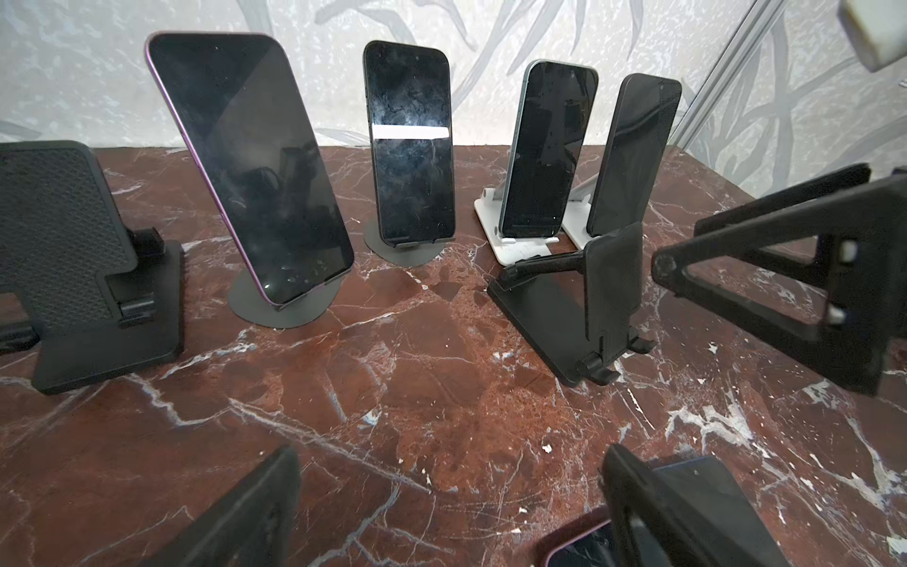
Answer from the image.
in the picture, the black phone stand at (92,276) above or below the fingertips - Above.
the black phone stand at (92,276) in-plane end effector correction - 205 mm left and 9 mm up.
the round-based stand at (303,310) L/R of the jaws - Left.
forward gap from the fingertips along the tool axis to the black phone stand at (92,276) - 100 mm.
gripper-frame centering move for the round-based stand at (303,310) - 120 mm left and 48 mm down.
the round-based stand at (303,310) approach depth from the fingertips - 159 mm.
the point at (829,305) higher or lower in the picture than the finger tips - Higher.
